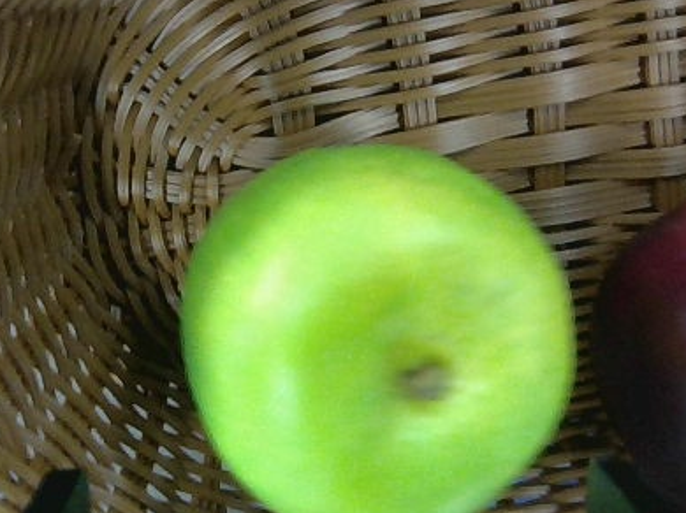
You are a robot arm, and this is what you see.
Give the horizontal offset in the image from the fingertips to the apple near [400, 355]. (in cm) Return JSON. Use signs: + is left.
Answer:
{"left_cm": -1.3}
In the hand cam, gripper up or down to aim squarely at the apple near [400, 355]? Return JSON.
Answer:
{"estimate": "up"}
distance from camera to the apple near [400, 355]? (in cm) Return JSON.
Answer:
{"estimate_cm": 16.1}
